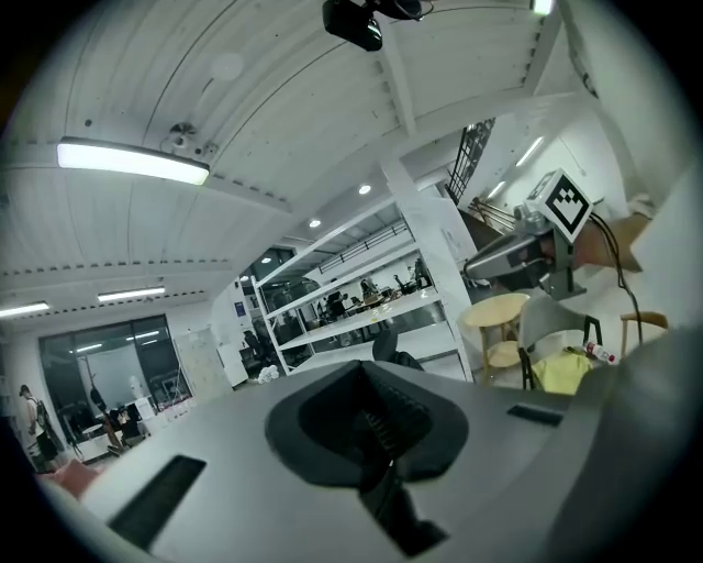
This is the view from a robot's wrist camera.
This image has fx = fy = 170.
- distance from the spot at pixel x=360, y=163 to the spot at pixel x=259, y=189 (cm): 133
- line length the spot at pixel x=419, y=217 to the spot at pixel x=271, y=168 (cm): 176
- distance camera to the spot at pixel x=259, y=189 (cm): 178
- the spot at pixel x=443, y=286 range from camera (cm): 160
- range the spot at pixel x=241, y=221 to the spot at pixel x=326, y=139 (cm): 171
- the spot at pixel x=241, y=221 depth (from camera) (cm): 215
